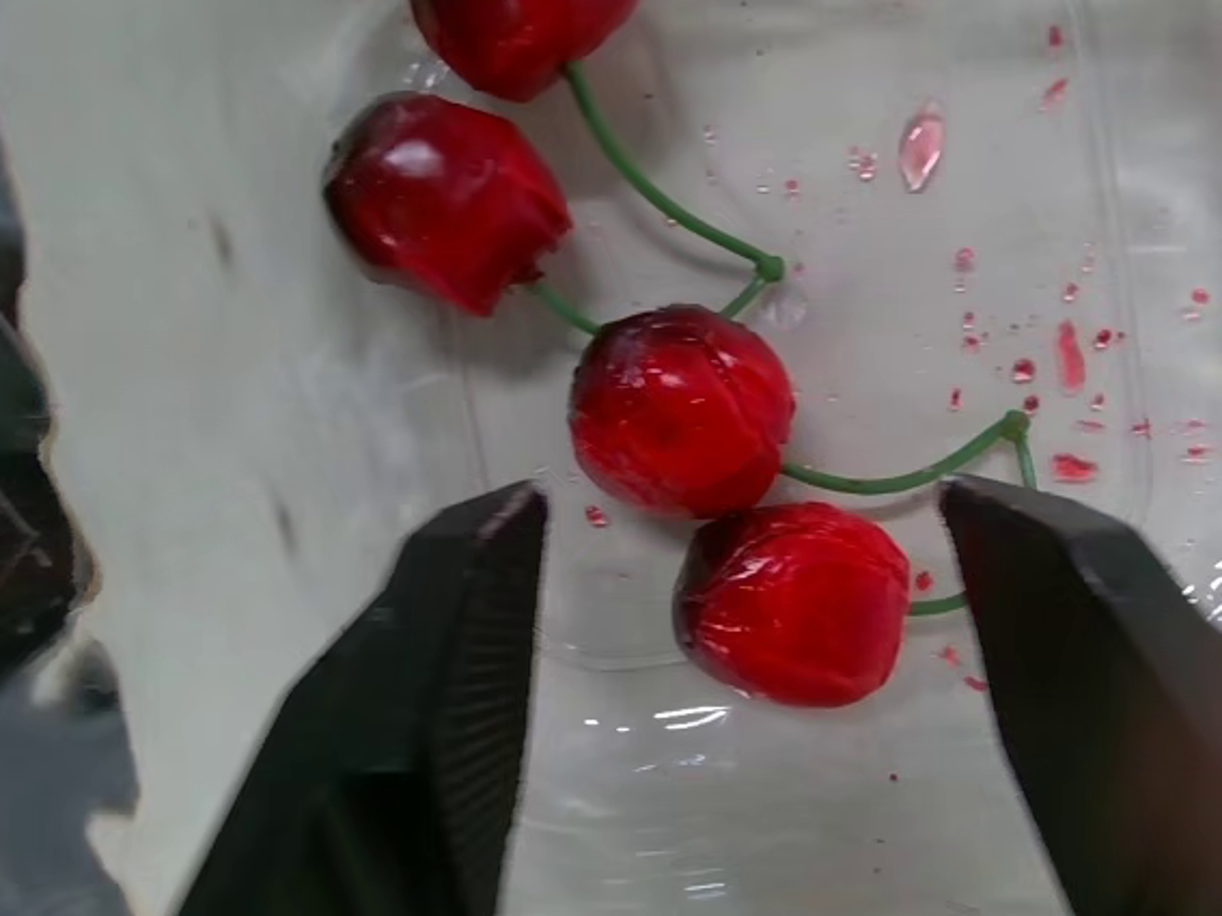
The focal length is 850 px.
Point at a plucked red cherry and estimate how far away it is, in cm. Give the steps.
Pixel: (682, 401)
Edge pixels: (573, 382), (787, 436)
Span in the image = sqrt((787 - 573)^2 + (436 - 382)^2) = 221 px
Physical span ≈ 3.0 cm
Depth = focal length * physical span / span in the image = 850 * 3.0 / 221 = 11.5 cm
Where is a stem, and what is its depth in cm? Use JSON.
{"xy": [557, 304], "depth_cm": 12.9}
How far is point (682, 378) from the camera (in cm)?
11.0
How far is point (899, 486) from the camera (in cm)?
13.3
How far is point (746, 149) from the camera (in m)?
0.130
